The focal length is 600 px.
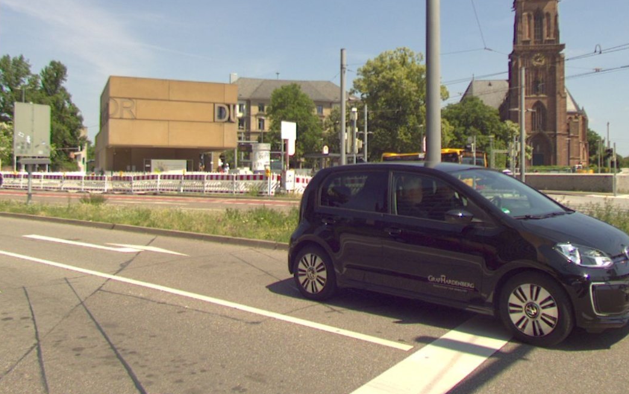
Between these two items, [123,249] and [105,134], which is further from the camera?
[105,134]

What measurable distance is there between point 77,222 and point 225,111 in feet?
99.7

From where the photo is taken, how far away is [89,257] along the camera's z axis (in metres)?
9.86

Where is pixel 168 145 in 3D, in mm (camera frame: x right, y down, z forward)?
(-10416, -3592, 42834)

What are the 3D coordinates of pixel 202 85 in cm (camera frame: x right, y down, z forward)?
(-815, -792, 4333)

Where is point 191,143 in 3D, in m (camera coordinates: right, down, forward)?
(-8.92, -3.77, 43.43)

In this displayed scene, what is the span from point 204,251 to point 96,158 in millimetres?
51192

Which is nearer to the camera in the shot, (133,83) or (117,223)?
(117,223)

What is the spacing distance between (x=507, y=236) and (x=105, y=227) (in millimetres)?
10435

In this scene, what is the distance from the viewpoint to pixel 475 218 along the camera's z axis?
5.30m

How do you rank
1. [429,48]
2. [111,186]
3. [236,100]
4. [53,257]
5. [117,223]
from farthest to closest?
[236,100] > [111,186] > [117,223] > [429,48] > [53,257]

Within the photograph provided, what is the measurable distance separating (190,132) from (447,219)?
38555mm

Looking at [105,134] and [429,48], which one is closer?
[429,48]

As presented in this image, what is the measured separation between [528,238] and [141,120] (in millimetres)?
40037

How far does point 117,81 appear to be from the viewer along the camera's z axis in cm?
4129

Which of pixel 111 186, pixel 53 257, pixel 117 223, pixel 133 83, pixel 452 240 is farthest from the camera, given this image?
pixel 133 83

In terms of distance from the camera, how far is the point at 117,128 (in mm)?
41429

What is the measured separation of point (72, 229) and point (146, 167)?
32508mm

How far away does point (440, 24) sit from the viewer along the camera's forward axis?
10.5 meters

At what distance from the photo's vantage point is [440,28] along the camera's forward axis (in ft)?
34.2

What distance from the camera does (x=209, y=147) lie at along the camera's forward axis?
43962 millimetres

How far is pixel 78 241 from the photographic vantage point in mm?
11893

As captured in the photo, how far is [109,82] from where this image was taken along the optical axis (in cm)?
4108
